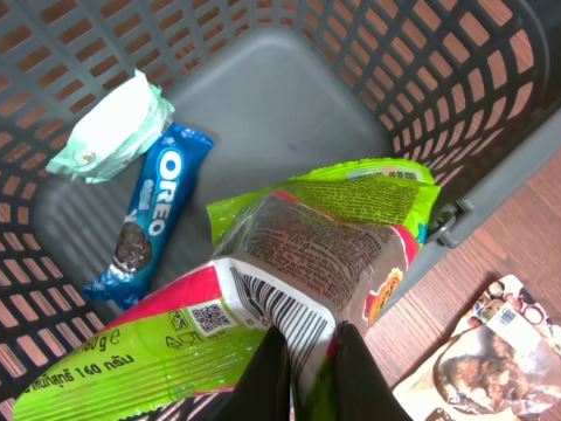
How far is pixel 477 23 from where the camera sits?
257 mm

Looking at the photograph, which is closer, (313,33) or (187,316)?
(187,316)

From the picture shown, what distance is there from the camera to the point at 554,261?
451 millimetres

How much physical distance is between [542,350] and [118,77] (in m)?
0.508

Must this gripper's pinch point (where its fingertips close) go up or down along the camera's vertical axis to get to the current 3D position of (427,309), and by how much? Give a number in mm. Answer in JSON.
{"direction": "down", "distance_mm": 83}

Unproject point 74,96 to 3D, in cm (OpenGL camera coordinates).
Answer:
(-17.4, 9.7, -33.3)

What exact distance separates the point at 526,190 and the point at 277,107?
1.093 ft

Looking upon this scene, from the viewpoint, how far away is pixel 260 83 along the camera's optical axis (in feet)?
1.428

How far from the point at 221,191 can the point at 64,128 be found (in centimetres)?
15.5

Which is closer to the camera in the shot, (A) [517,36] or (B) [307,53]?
(A) [517,36]

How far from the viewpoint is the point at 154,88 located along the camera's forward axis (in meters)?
0.374

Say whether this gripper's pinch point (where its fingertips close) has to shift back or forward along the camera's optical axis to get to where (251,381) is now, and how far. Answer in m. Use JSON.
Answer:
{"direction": "back", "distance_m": 0.029}

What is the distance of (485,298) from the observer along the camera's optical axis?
43.0 centimetres

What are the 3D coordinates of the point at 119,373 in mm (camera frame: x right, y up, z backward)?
(-48, -49, -117)

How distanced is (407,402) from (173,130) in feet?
1.270

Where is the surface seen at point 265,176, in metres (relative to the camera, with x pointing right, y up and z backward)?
(-0.015, 0.038, -0.422)

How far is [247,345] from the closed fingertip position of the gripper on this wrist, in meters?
0.024

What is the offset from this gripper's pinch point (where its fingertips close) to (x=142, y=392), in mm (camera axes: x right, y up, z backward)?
(-47, -21, -22)

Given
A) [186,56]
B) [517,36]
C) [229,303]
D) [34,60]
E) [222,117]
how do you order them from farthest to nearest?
[222,117], [186,56], [34,60], [517,36], [229,303]

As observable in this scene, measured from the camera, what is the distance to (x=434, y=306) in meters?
0.438

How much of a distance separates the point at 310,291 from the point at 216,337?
0.042m

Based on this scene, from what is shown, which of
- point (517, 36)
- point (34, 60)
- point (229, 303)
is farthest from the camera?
point (34, 60)

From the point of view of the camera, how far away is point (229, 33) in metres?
0.404

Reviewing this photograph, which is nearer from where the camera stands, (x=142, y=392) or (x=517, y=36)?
(x=142, y=392)

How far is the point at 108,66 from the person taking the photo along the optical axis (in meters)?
0.330

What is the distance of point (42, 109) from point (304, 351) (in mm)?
331

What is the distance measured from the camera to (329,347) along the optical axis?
0.255ft
